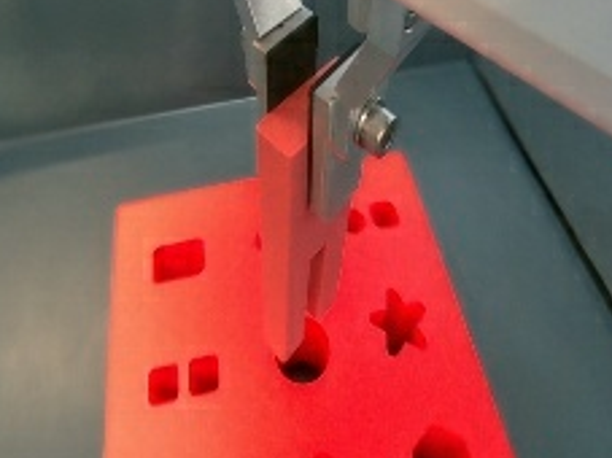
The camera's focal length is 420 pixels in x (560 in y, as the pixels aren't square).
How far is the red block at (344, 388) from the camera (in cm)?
25.1
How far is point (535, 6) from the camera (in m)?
0.06
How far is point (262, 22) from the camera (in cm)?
11.9
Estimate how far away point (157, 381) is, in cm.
26.3
